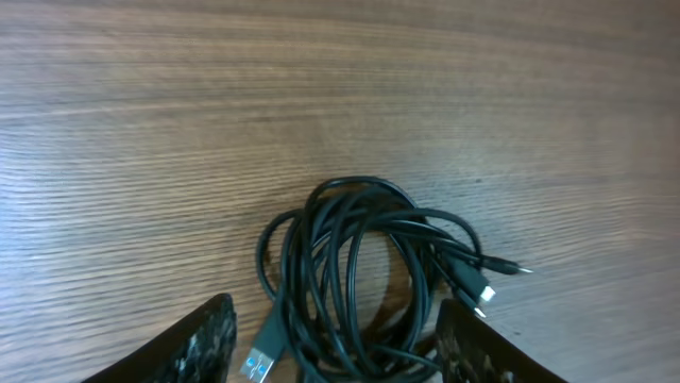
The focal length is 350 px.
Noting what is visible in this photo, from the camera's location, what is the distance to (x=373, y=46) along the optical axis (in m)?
0.193

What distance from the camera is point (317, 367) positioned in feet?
0.495

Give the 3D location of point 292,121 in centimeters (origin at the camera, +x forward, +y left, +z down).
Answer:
(17.4, 2.4, -3.6)

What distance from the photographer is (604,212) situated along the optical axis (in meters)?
0.249

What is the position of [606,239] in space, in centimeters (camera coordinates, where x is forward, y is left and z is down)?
(24.7, -19.2, 3.4)

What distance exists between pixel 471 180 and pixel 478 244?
3.9 centimetres

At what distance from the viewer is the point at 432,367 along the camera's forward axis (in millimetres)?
170

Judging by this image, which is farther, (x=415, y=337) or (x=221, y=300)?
(x=415, y=337)

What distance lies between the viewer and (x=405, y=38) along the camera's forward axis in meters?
0.201

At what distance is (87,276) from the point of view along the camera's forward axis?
14.0 cm

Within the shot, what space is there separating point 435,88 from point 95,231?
0.187 meters

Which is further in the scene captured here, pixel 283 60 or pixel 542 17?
pixel 542 17

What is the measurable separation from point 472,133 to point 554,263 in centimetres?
10.5

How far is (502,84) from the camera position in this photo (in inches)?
8.81

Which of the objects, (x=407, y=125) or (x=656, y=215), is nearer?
(x=407, y=125)

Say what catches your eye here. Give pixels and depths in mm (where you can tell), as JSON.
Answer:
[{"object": "blue-tipped USB plug", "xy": [257, 360], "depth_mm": 154}, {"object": "cables", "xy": [356, 267]}]

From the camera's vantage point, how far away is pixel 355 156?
18.4cm

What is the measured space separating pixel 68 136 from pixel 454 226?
19.4 cm
